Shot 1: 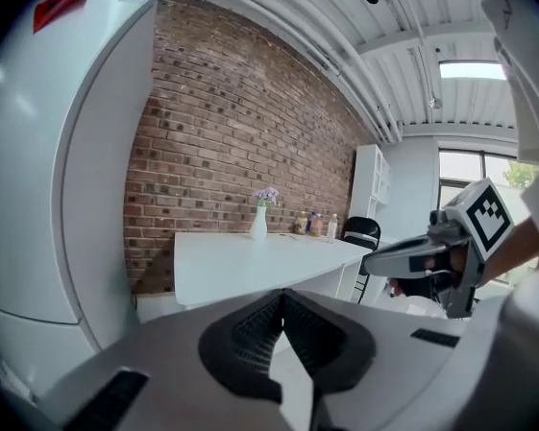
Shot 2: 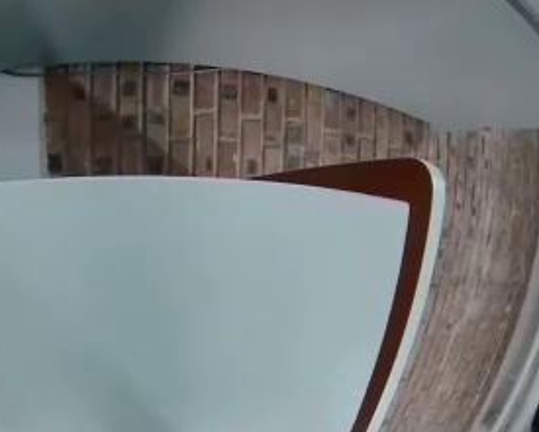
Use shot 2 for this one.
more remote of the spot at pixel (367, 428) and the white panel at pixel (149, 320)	the spot at pixel (367, 428)
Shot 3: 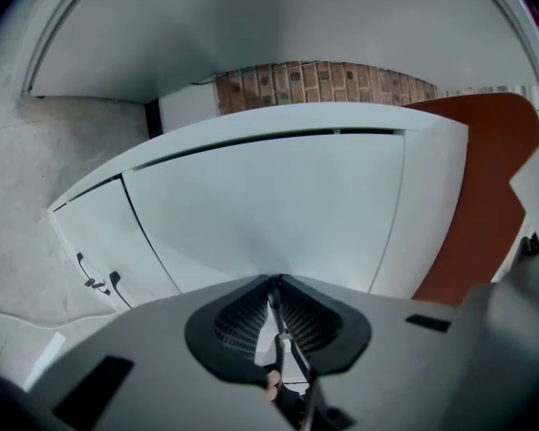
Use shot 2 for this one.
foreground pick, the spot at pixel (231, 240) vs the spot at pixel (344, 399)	the spot at pixel (231, 240)
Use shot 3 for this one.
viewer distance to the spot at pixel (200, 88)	441mm
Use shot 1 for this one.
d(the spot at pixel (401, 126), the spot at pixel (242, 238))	3396mm
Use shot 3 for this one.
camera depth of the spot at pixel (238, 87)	458mm
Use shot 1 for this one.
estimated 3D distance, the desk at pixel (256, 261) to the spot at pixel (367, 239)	1454mm
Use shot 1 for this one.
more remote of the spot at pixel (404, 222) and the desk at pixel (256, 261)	the spot at pixel (404, 222)
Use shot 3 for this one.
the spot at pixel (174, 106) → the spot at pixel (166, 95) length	81mm
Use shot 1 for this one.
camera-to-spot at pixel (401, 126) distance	1859mm
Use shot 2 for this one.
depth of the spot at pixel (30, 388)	57mm
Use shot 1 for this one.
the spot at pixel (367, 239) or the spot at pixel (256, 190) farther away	the spot at pixel (367, 239)
